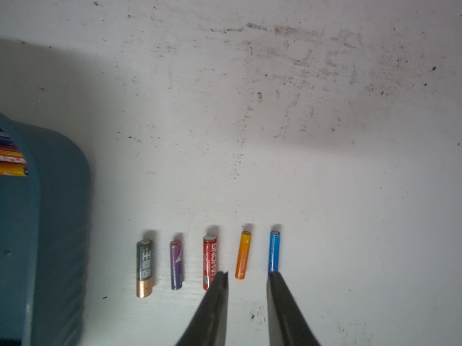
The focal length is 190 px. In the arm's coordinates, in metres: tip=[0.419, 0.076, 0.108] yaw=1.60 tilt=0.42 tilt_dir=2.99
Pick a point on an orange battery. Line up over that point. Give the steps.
Orange battery: at (245, 236)
Where the gripper would land: (236, 220)
Error right in the image ≈ 0.009 m
Error up in the image ≈ -0.013 m
Image right, in the arm's axes = (cos(yaw), sin(yaw)) = (cos(1.60), sin(1.60)) = (-0.029, 1.000)
Image up, in the arm's axes = (-sin(yaw), cos(yaw)) = (-1.000, -0.029)
Move = error right × image right + error up × image up = 0.009 × (-0.029, 1.000) + (-0.013) × (-1.000, -0.029) = (0.013, 0.009) m
New position = tip + move = (0.419, 0.076) + (0.013, 0.009) = (0.432, 0.085) m
Distance to move = √(0.013² + 0.009²) = 0.016 m
Already lined up (within 0.02 m)? 0.016 < 0.02, so yes
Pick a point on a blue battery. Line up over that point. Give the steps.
Blue battery: at (274, 236)
Where the gripper would land: (236, 220)
Error right in the image ≈ 0.038 m
Error up in the image ≈ -0.014 m
Image right, in the arm's axes = (cos(yaw), sin(yaw)) = (cos(1.60), sin(1.60)) = (-0.029, 1.000)
Image up, in the arm's axes = (-sin(yaw), cos(yaw)) = (-1.000, -0.029)
Move = error right × image right + error up × image up = 0.038 × (-0.029, 1.000) + (-0.014) × (-1.000, -0.029) = (0.013, 0.038) m
New position = tip + move = (0.419, 0.076) + (0.013, 0.038) = (0.432, 0.114) m
Distance to move = √(0.013² + 0.038²) = 0.040 m
Already lined up (within 0.02 m)? 0.040 ≥ 0.02, so no
